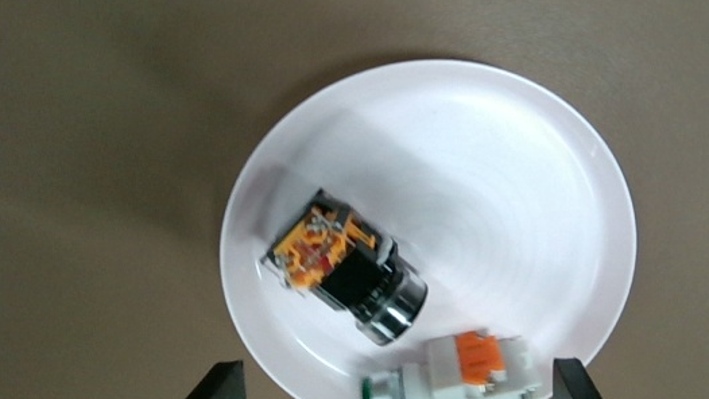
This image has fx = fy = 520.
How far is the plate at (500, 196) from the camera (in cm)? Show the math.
True size ~ 18.4 cm
Opposite edges: (228, 303), (626, 189)
Apparent size = sqrt((626 - 228)**2 + (303 - 189)**2) = 414 px
Distance = focal length * true size / apparent size = 520 * 18.4 / 414 = 23.1 cm
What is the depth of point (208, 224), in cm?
23.5
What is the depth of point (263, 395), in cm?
26.4
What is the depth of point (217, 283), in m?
0.24
